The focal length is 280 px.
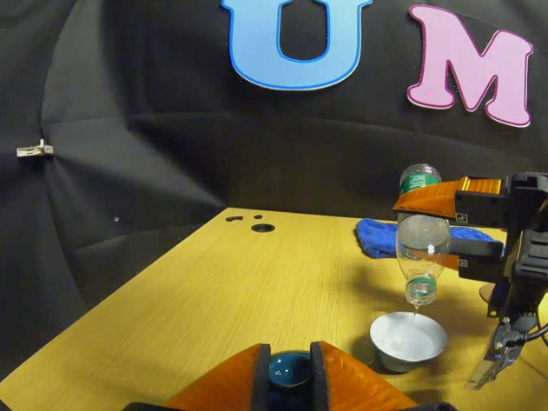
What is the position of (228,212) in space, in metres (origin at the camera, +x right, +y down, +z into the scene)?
(-0.125, 0.021, 0.762)

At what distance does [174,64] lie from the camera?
573 mm

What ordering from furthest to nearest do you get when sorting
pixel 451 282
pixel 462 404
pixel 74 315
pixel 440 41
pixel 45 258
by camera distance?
pixel 74 315
pixel 45 258
pixel 440 41
pixel 451 282
pixel 462 404

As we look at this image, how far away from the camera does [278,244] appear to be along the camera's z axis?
21.86 inches

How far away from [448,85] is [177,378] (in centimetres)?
76.2

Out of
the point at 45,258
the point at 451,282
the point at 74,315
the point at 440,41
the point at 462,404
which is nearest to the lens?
the point at 462,404

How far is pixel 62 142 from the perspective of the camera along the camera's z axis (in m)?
0.525

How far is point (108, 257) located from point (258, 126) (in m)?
0.560

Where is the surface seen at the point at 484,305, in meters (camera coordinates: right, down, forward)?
(0.324, 0.168, 0.311)

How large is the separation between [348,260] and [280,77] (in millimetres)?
458

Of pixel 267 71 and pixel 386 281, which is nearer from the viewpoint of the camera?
pixel 386 281

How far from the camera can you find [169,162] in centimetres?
70.3

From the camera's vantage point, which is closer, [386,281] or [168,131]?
[386,281]

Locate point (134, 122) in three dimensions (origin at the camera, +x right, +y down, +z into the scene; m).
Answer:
(-0.367, -0.251, 0.639)

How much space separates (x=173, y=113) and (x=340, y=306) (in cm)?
61.5

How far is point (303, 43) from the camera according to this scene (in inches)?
20.38

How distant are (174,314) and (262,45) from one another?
61.1 centimetres

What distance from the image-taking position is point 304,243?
56.3 centimetres

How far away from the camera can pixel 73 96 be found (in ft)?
1.680

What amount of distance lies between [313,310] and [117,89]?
726 mm

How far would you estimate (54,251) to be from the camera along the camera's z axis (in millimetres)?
529

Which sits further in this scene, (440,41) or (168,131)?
(168,131)

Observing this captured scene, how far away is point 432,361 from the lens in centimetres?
22.3
